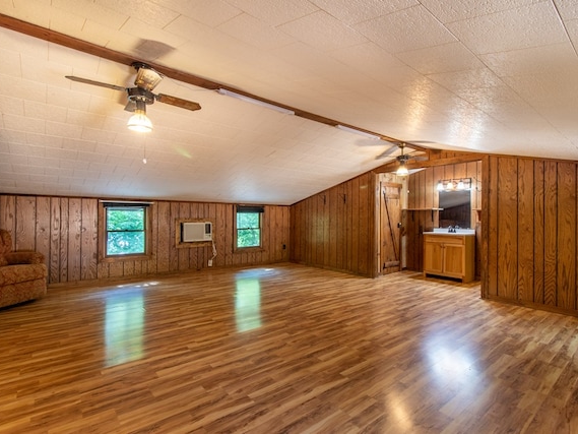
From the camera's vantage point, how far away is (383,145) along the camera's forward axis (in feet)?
16.5

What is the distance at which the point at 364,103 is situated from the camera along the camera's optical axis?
2.77 m

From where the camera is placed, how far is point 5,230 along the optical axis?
4.76 metres

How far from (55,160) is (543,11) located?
16.3 ft

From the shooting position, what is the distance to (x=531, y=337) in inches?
123

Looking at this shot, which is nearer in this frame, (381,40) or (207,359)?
(381,40)

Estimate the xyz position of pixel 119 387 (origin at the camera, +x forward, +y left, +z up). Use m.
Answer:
(2.21, 1.18, -1.19)

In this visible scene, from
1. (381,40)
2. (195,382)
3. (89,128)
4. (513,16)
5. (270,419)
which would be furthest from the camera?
(89,128)

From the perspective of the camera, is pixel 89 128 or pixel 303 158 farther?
pixel 303 158

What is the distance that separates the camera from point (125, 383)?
2263mm

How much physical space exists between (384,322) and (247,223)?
4.87 m

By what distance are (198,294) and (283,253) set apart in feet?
12.2

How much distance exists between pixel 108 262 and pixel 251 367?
180 inches

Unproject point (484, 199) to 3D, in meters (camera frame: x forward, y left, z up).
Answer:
(4.71, -2.97, 0.26)

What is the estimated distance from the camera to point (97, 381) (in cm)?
229

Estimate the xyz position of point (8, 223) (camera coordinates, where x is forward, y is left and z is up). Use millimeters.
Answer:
(5002, 4419, -96)

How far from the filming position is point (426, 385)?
7.27ft

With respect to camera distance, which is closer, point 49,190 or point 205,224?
point 49,190

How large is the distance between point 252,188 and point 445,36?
5.22 m

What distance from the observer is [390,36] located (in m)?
1.46

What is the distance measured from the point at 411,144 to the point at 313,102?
99.3 inches

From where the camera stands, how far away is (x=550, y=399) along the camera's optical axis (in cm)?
206

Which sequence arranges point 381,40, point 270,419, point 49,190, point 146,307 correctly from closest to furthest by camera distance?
point 381,40 → point 270,419 → point 146,307 → point 49,190
